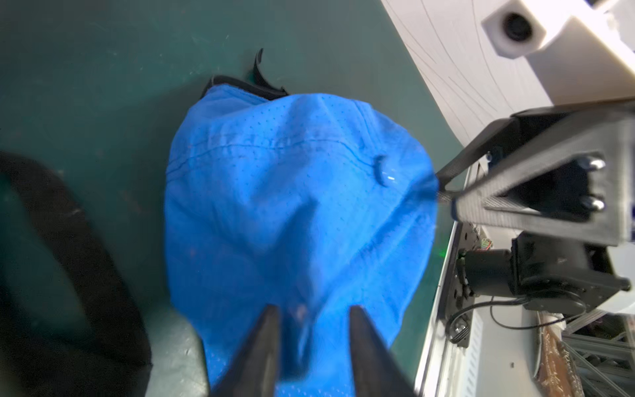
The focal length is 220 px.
[request] In the image seen by the wrist camera, must the arm shift upward or downward to aim at the cap near column 291, row 206?
[reply] up
[request] From this vantage point, how far off is the cap near column 291, row 206? I need it in centimetres. Say it as you would aloud.
[reply] nine centimetres
[request] How far to the side of the end effector does the cap near column 291, row 206 lie? I need it in centimetres. Say it as you would aloud.
[reply] one centimetre to the left
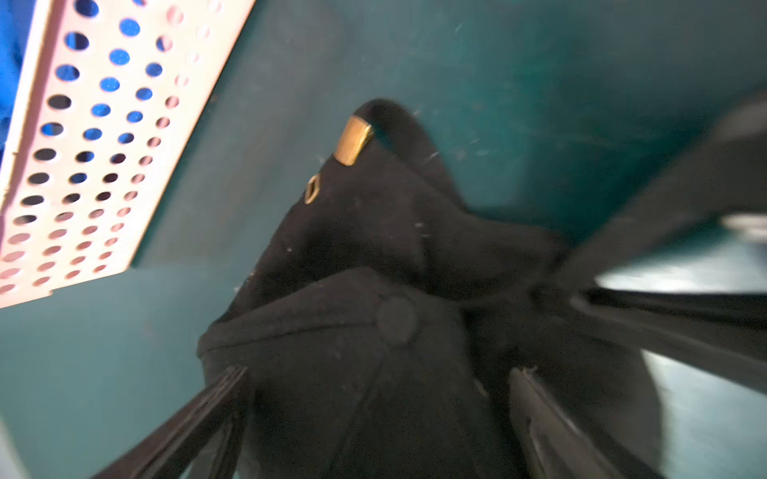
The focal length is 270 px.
[request] In the image seen by the wrist camera, must the arm shift upward or downward to aim at the brass buckle near column 352, row 141?
[reply] up
[request] From this vantage point, how far off is the brass buckle near column 352, row 141? I need it in centimetres. Say it as you would aloud.
[reply] fourteen centimetres
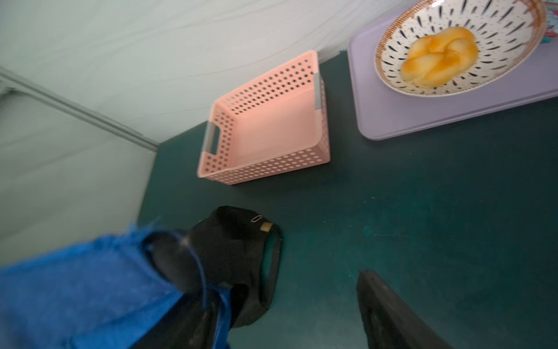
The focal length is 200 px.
[request] In the image seen by the wrist camera, must the arm shift upward or downward to aim at the bun near column 437, row 60?
[reply] up
[request] From this vantage point, how far off is the bun near column 437, row 60? I need it in centimetres. Say it as you would aloud.
[reply] thirty-one centimetres
